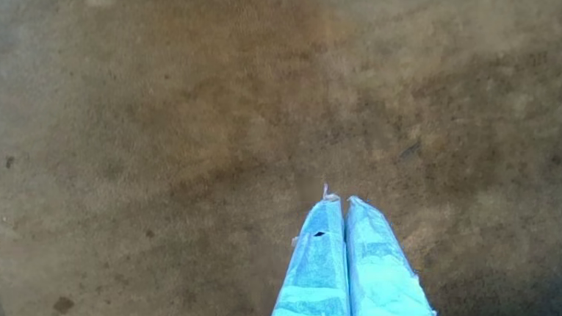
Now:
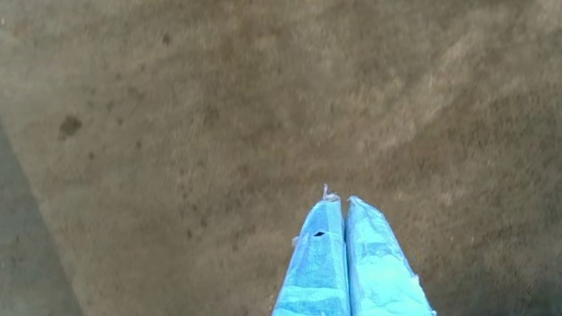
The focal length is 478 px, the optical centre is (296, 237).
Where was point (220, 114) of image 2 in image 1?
[198, 296]
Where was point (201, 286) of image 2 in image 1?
out of view
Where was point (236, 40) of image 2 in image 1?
[212, 235]
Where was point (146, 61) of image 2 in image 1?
[132, 252]
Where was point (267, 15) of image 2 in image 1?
[240, 214]
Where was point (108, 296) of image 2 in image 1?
out of view
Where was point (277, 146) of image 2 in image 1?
out of view
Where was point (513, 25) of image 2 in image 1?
[459, 221]
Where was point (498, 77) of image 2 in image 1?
[447, 264]
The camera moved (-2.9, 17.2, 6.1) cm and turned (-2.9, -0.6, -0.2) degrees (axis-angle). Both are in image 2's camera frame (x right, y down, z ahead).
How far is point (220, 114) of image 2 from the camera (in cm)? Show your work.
In image 1: (198, 296)
Lens distortion: small
With the camera's turn undone = (198, 296) rotated by (2.9, 0.6, 0.2) degrees = (204, 271)
Shift in y = 271 - 114 = 157 px
Pixels from centre = 271 - 237 = 34 px
Depth = (focal length · move down - pixels from centre · move ahead) / shift = (478 · 17.2 - 34 · 6.1) / 157 = (8221.6 - 207.4) / 157 = 8014.2 / 157 = 51.0 cm
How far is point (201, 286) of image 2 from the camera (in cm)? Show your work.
In image 1: out of view, so can't triangulate
Estimated depth ≈ 55.4 cm
